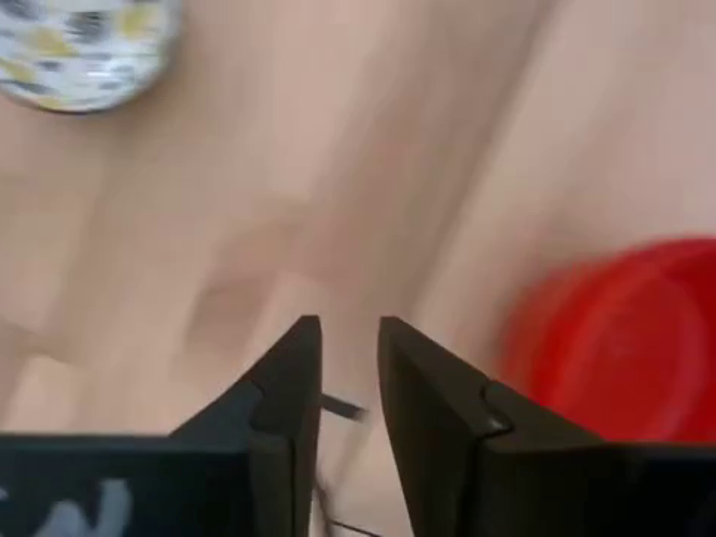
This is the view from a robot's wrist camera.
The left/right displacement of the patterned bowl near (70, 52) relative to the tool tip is 16cm left.
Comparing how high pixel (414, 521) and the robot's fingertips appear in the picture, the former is lower.
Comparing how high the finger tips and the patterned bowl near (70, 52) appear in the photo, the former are lower.
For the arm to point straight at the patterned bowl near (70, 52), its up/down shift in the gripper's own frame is 8cm up.
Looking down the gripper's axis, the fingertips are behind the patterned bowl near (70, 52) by 24cm.
